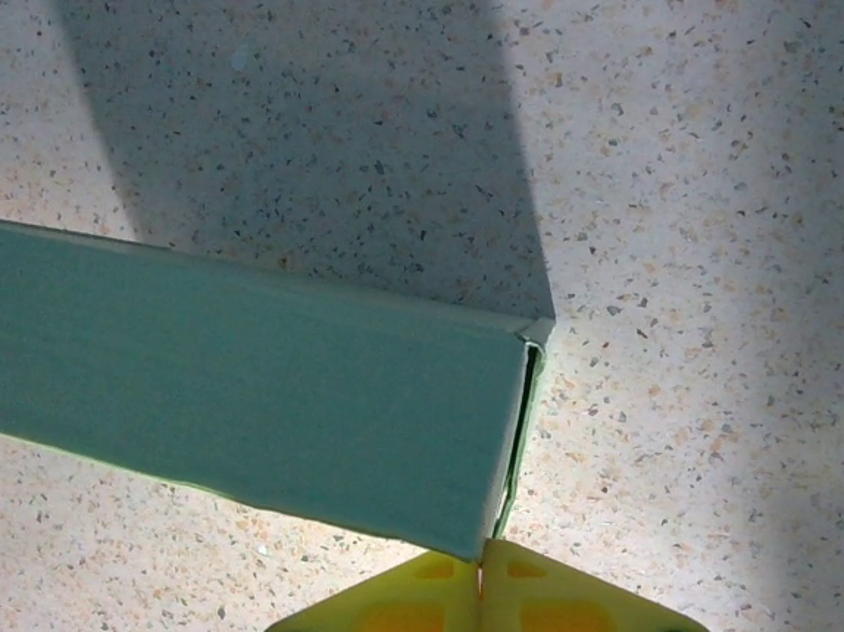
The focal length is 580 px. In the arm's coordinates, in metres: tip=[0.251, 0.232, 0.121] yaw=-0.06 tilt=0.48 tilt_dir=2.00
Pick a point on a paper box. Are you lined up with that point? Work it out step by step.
Paper box: pixel (250, 382)
Spot straight below the gripper: (555, 446)
Offset right in the image ≈ -0.036 m
Offset up in the image ≈ 0.031 m
Image right, in the arm's axes = (cos(yaw), sin(yaw)) = (cos(-0.06), sin(-0.06)) = (0.998, -0.060)
Image up, in the arm's axes = (-sin(yaw), cos(yaw)) = (0.060, 0.998)
Move = offset right × image right + offset up × image up = -0.036 × (0.998, -0.060) + 0.031 × (0.060, 0.998) = (-0.034, 0.033) m
Target = tip + move = (0.251, 0.232) + (-0.034, 0.033) = (0.217, 0.265) m
Length of the move = √((-0.034)² + 0.033²) = 0.047 m
Lined up (within 0.02 m)? 0.047 ≥ 0.02, so no
